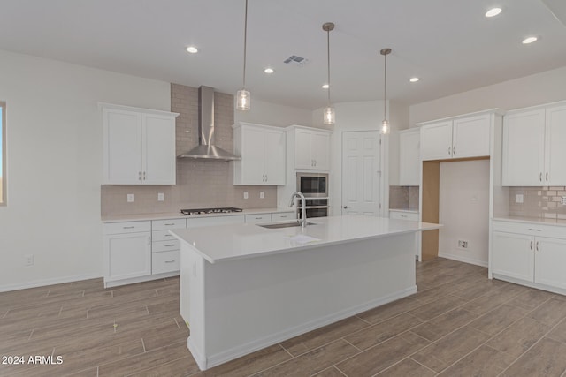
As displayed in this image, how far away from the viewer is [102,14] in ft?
8.76

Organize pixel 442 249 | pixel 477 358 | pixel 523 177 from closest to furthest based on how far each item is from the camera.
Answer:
pixel 477 358, pixel 523 177, pixel 442 249

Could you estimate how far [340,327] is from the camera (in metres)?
2.67

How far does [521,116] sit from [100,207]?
5983 mm

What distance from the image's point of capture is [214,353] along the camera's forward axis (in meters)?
2.12

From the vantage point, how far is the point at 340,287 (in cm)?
281

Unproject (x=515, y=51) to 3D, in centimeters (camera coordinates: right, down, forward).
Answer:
(271, -160, 335)

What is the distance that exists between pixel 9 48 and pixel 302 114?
4.49m

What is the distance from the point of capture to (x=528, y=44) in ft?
10.4

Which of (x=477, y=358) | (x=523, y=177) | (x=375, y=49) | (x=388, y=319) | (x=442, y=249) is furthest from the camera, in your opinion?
(x=442, y=249)

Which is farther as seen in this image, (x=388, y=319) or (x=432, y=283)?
(x=432, y=283)

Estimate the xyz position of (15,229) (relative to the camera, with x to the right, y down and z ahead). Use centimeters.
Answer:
(-332, 52, 356)

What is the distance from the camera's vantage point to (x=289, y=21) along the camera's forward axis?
9.14 ft

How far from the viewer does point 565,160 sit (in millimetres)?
3580

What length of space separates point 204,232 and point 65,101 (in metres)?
2.95

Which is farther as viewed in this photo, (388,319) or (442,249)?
(442,249)

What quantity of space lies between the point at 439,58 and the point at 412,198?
2.84 metres

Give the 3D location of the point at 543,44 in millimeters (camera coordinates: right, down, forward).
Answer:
(2893, -1601, 3182)

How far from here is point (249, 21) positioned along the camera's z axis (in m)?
2.79

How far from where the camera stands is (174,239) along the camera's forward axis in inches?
158

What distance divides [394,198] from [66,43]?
17.7 ft

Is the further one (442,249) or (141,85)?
(442,249)

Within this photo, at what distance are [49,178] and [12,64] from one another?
143 cm
